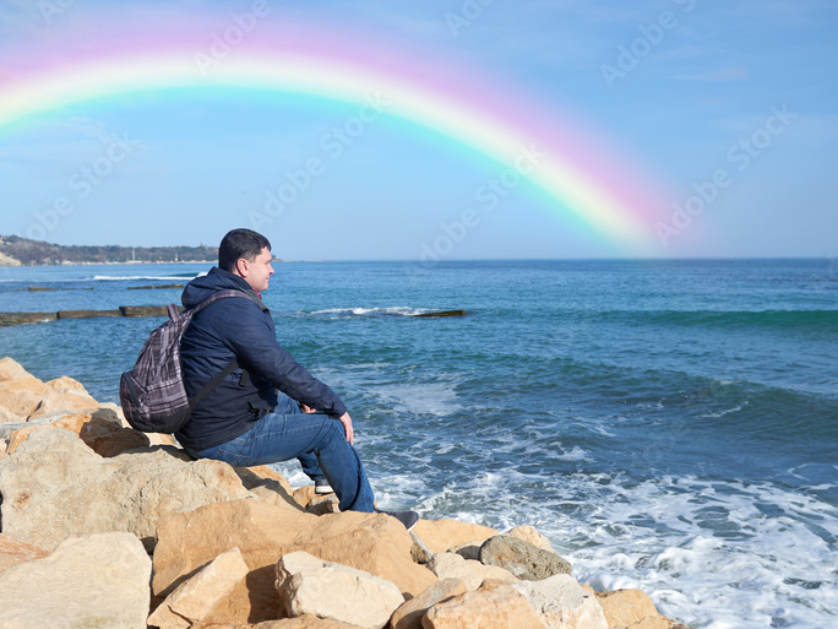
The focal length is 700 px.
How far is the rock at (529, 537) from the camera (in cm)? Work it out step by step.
Edges: (506, 531), (555, 551)
Real size ~ 40.4 cm
Size in the image = sqrt((555 - 506)**2 + (551 - 531)**2) = 53 px
Depth = focal length * real size / size in the image = 700 * 40.4 / 53 = 533.6 cm
